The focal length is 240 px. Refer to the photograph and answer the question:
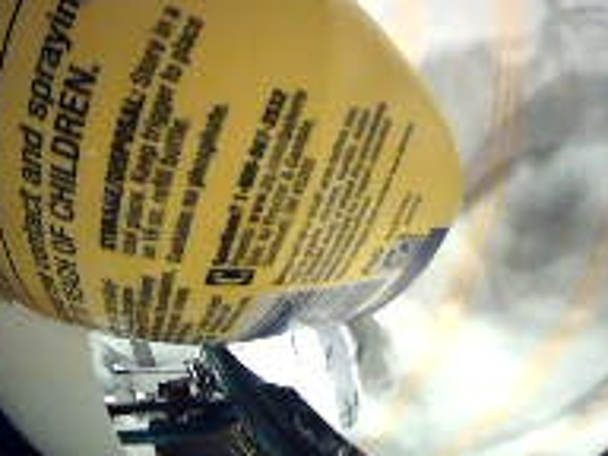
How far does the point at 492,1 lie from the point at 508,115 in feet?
0.220

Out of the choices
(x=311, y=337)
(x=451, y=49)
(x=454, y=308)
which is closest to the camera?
(x=451, y=49)

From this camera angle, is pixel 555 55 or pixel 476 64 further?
pixel 476 64

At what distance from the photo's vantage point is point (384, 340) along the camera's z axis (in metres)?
0.176

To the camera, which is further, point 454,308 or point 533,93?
point 454,308

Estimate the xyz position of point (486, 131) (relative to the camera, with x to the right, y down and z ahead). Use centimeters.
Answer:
(9.0, -4.2, 8.9)

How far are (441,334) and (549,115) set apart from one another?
5.45 inches

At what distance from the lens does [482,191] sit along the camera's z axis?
0.099 metres

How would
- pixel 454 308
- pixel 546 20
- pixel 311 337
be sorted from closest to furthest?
1. pixel 546 20
2. pixel 454 308
3. pixel 311 337

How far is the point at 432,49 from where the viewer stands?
96 mm

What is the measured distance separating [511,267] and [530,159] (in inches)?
2.17

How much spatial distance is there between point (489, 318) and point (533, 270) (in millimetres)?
37

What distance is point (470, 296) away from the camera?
11.7 cm

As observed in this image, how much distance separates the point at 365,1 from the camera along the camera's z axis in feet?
0.396

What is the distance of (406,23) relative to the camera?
10.3cm

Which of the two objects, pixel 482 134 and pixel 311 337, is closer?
pixel 482 134

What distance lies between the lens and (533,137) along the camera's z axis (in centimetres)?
7.2

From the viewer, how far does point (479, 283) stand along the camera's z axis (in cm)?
11.2

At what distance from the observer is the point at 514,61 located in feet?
0.213

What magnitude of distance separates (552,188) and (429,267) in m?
0.081

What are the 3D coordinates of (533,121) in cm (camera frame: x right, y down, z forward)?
(10.5, -3.9, 6.9)

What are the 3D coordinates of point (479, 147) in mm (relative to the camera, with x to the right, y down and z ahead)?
(88, -35, 94)

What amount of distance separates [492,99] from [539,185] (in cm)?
4.9
